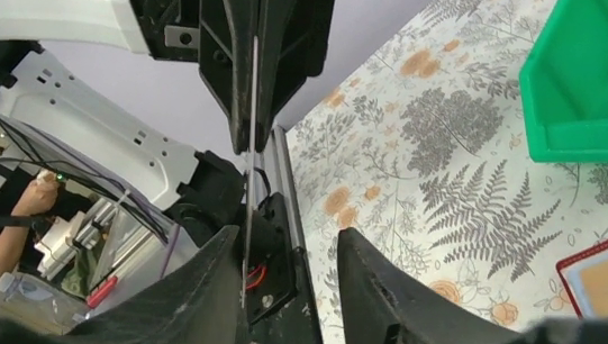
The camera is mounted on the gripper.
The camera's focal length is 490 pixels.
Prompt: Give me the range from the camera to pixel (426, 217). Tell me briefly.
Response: That's 45.2 cm.

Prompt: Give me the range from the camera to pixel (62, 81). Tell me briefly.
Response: That's 46.4 cm.

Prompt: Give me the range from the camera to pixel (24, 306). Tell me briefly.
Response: That's 88.3 cm.

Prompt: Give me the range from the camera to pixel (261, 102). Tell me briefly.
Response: That's 17.4 cm.

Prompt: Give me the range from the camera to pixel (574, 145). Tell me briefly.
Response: That's 33.9 cm.

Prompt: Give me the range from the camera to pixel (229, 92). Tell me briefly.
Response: That's 21.1 cm.

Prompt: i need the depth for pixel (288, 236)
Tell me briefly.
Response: Pixel (288, 236) sits about 59.0 cm away.

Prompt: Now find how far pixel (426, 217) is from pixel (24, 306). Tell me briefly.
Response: That's roughly 79.4 cm.

